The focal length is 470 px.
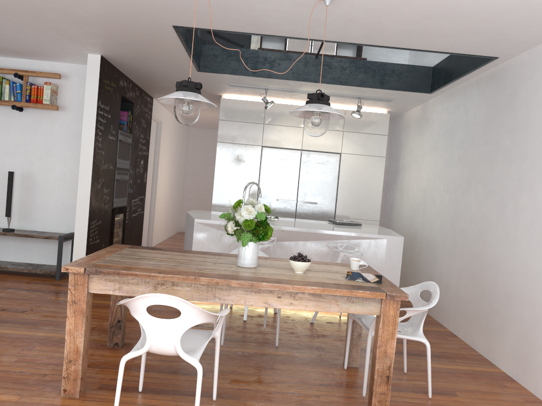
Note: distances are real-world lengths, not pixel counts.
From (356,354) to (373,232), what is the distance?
69.1 inches

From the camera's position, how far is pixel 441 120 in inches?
211

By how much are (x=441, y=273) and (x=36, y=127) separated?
4916 mm

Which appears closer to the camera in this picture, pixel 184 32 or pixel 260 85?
pixel 184 32

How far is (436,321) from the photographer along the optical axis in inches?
195

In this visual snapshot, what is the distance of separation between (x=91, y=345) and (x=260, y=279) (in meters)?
1.56

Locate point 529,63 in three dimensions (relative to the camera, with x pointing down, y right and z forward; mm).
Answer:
(-1081, 2005, 3639)

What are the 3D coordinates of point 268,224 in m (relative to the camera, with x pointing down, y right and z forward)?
(0.14, -0.02, 3.06)

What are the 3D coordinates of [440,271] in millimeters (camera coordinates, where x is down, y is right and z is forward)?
(733, 1808, 5017)

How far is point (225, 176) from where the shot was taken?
6618 millimetres

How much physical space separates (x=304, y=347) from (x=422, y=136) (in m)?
3.39

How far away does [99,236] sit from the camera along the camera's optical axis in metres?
5.49

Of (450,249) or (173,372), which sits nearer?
(173,372)

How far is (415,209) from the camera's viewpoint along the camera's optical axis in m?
5.99

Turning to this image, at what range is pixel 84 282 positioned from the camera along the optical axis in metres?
2.57

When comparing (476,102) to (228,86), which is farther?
(228,86)

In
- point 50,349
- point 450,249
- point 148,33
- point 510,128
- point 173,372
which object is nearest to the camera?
point 173,372

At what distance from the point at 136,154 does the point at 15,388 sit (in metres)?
4.50

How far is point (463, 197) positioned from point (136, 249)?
10.3 feet

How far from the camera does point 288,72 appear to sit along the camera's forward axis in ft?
17.6

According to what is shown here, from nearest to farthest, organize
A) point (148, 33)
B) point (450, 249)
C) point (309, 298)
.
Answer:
point (309, 298)
point (148, 33)
point (450, 249)

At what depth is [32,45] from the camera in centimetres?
489

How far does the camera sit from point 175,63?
5.09 metres
